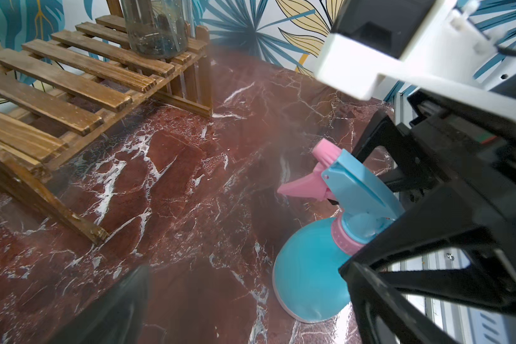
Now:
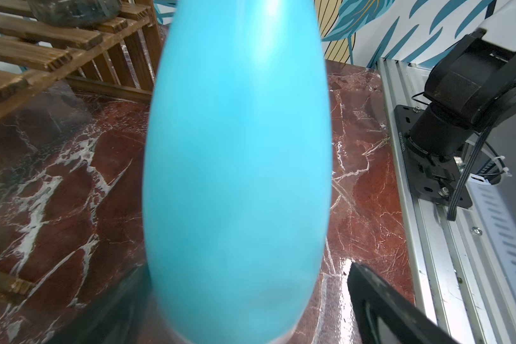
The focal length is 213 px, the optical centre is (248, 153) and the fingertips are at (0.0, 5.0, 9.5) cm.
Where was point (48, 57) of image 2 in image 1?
[143, 83]
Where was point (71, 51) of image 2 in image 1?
[155, 77]
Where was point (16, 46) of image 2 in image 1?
[122, 72]
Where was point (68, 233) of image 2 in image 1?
[130, 203]
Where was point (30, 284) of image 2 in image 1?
[107, 234]
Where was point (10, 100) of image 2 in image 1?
[122, 111]
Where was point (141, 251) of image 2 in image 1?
[181, 225]
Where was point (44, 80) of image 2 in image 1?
[139, 98]
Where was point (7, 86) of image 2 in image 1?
[122, 103]
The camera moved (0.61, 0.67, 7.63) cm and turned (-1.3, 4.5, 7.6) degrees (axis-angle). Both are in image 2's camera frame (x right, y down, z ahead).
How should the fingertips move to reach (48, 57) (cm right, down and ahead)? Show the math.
In image 1: (143, 83)
Lens distortion: small
With the camera's turn undone = (143, 83) rotated by (1.3, -4.5, -7.6) degrees = (111, 91)
Shift in x = 111 - 48 = 63 px
Pixels from centre = 111 - 248 = -137 px
Depth = (focal length × move right - pixels from centre × move ahead) / shift = (213 × 0.61 - (-137) × 7.63) / 63 = (129.93 - (-1045.31)) / 63 = 1175.24 / 63 = 18.7 cm
Right of the camera ≈ -17.6 cm
Down from the camera ≈ -7.9 cm
Offset = (right, down, depth) - fingertips = (-17.6, -7.9, 18.7) - (0.0, 5.0, 9.5) = (-17.6, -12.9, 9.2) cm
Would closing now pinch that exact spot? no
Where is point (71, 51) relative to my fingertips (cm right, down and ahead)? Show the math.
In image 1: (155, 77)
Lens distortion: small
With the camera's turn undone = (155, 77) rotated by (1.3, -4.5, -7.6) degrees = (123, 83)
Shift in x = 123 - 71 = 52 px
Pixels from centre = 123 - 248 = -125 px
Depth = (focal length × move right - pixels from centre × move ahead) / shift = (213 × 0.61 - (-125) × 7.63) / 52 = (129.93 - (-953.75)) / 52 = 1083.68 / 52 = 20.8 cm
Right of the camera ≈ -17.3 cm
Down from the camera ≈ -9.4 cm
Offset = (right, down, depth) - fingertips = (-17.3, -9.4, 20.8) - (0.0, 5.0, 9.5) = (-17.3, -14.4, 11.3) cm
Would closing now pinch that exact spot? no
